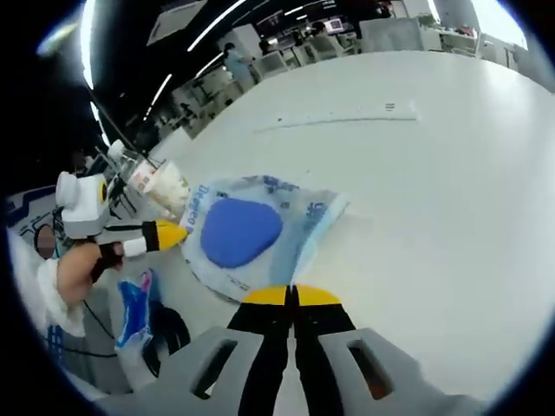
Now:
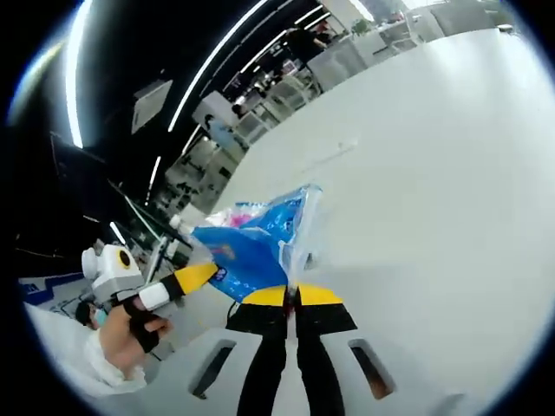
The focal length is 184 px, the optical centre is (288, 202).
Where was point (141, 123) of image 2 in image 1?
[160, 36]
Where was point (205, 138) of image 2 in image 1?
[223, 67]
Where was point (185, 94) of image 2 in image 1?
[216, 19]
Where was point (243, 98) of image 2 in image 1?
[276, 40]
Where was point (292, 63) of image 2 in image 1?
[340, 22]
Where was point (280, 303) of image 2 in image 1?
on the gripper
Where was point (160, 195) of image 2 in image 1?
[161, 113]
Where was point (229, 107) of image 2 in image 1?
[257, 42]
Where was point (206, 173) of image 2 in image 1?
[213, 101]
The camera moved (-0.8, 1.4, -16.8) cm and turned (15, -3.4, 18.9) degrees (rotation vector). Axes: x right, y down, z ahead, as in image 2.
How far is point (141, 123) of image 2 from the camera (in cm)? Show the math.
Same point in image 1: (160, 36)
Lens distortion: too large to triangulate
Depth ~ 243.0 cm
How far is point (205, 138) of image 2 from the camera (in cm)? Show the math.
Same point in image 1: (223, 67)
Lens distortion: too large to triangulate
Depth ~ 455.1 cm
